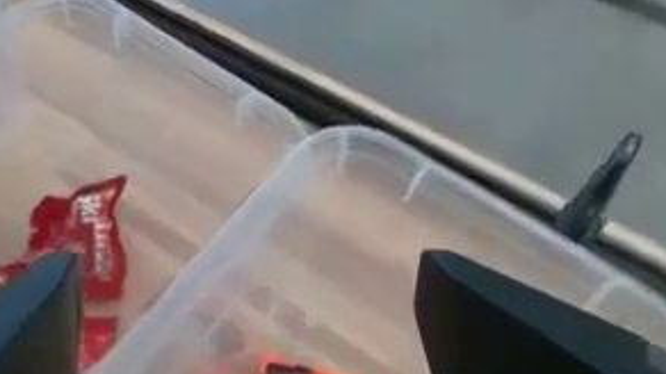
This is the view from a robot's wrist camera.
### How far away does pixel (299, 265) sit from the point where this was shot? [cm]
It's roughly 48.0 centimeters from the lens.

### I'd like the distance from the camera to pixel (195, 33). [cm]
Maybe 56.4 centimeters.

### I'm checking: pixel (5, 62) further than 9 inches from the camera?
Yes

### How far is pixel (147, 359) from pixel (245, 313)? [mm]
approx 173 millimeters

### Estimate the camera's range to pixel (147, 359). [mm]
It's about 285 millimeters away.

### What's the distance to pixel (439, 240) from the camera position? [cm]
It's roughly 50.3 centimeters from the lens.

